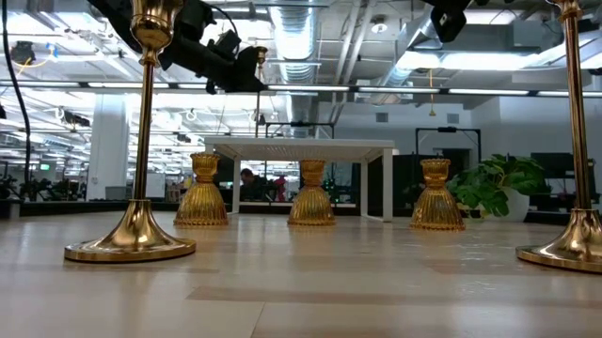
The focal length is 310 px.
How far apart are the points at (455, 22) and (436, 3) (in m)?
0.070
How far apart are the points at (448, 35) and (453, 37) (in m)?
0.014
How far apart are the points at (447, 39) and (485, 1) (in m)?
0.069
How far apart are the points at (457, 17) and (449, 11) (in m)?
0.046
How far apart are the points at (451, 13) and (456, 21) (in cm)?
4.4
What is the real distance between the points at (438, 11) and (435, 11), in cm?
0.5
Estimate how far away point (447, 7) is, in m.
0.416
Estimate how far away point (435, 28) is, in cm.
48.5
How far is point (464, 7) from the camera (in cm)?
43.2
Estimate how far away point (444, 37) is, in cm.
46.8
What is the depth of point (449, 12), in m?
0.424
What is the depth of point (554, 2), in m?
0.423
